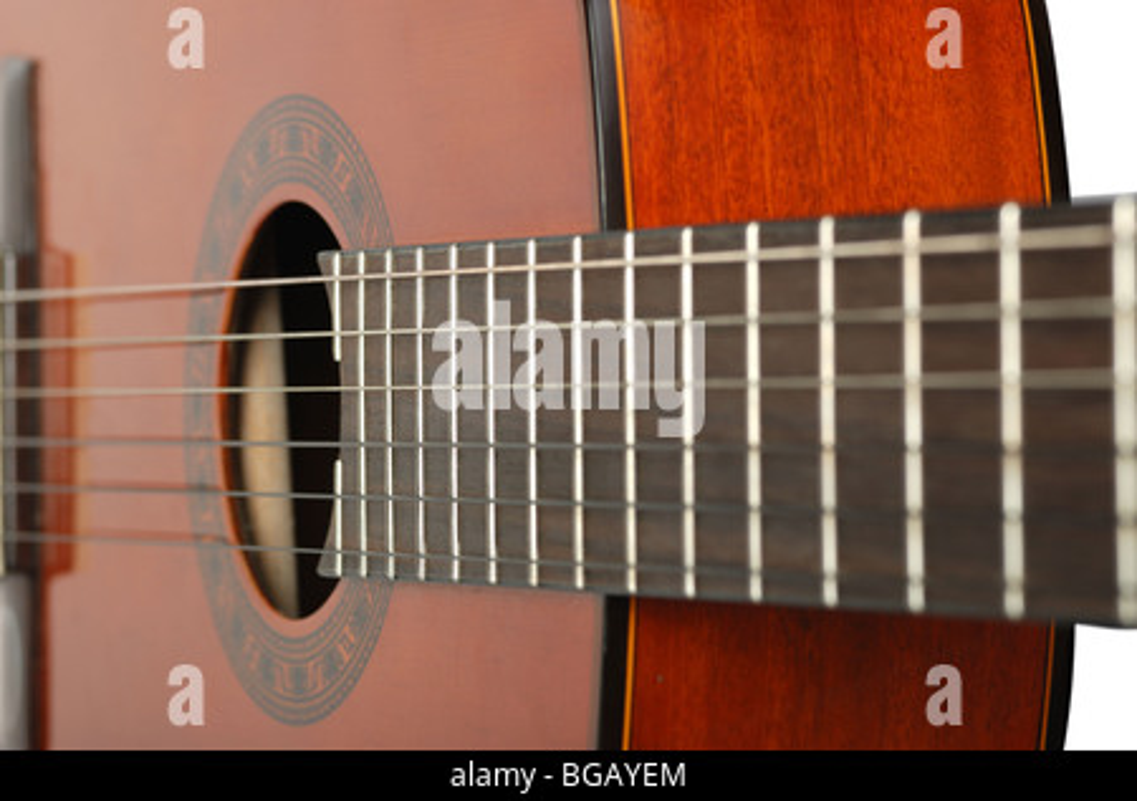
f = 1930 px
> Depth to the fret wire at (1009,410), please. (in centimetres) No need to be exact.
28 cm
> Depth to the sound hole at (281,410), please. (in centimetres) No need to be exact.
41 cm
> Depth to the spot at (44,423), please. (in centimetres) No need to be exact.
43 cm
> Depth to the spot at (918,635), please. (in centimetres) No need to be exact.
33 cm
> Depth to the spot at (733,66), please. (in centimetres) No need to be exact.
33 cm
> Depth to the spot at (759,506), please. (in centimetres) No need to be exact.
30 cm
